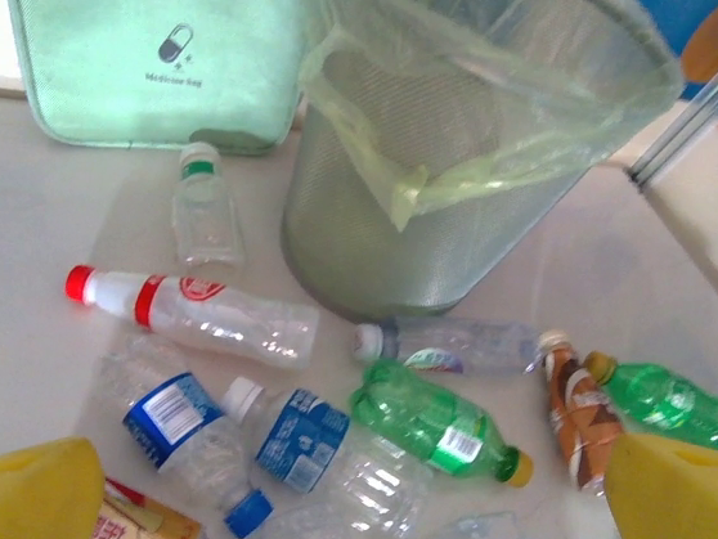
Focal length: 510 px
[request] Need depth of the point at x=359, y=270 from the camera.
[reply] Its depth is about 43.5 cm.
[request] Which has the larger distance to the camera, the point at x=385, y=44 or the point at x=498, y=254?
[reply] The point at x=498, y=254 sits farther back.
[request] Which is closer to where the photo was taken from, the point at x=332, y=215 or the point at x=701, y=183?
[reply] The point at x=332, y=215 is in front.
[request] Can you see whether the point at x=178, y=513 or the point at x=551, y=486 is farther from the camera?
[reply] the point at x=551, y=486
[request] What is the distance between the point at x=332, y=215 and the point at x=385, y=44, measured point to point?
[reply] Around 16.7 cm, point to point.
